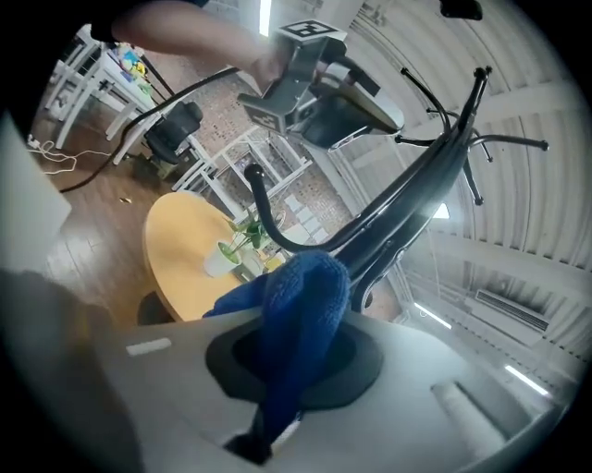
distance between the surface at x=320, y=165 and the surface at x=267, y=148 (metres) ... 1.11
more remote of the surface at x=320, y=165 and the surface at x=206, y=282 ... surface at x=320, y=165
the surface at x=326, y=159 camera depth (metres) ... 2.66
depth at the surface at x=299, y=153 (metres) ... 2.59
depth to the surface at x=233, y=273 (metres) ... 0.54
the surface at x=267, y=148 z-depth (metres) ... 2.45
